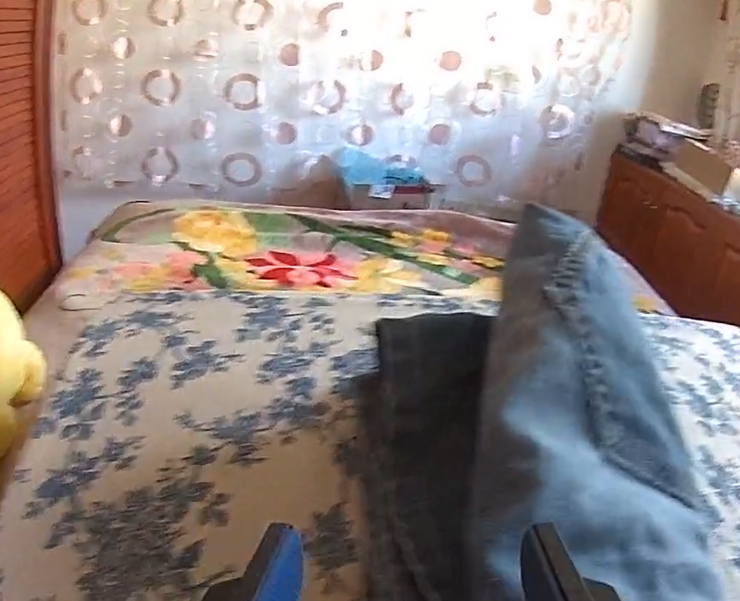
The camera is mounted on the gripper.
Question: Find which of point (710, 143) and point (727, 491) lies farther from the camera.
Answer: point (710, 143)

Question: Depth of point (406, 562) from the viewer, in inches?
Answer: 7.3 inches

Question: Say how much deeper point (357, 202) sits than point (211, 237). (Unit: inches)
Answer: 28.6 inches

Question: Check whether the distance from the camera to point (120, 325) exceeds 30 inches.
Answer: no

Question: Any idea how far point (406, 562) is from point (120, 325), in inches?
Answer: 10.7 inches

Question: the depth at point (159, 82), in inches?
Answer: 68.3 inches

Question: what is distance between point (357, 202) and point (159, 82)
(Unit: inches)
Answer: 34.5 inches

